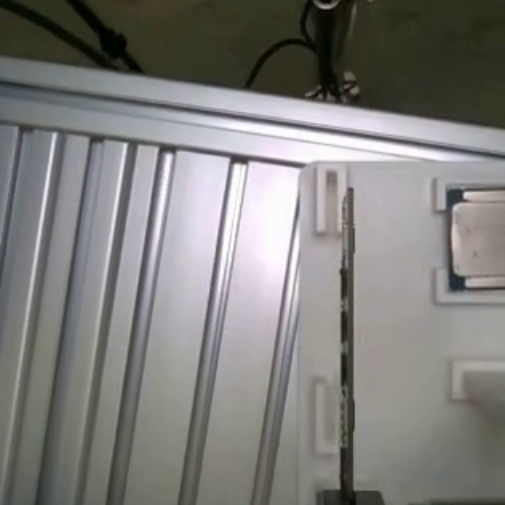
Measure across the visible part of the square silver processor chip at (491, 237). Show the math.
Real span: about 5.1 cm
Edges: (491, 190), (493, 289)
Span in the image = sqrt((493 - 491)^2 + (289 - 190)^2) = 99 px
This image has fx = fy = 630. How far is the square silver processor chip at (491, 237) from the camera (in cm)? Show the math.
Depth = focal length * real span / span in the image = 630 * 5.1 / 99 = 32.5 cm
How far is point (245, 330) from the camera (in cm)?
34.2
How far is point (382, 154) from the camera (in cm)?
34.3
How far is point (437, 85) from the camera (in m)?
1.18
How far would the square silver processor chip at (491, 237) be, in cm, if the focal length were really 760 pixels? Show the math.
Depth = focal length * real span / span in the image = 760 * 5.1 / 99 = 39.2 cm
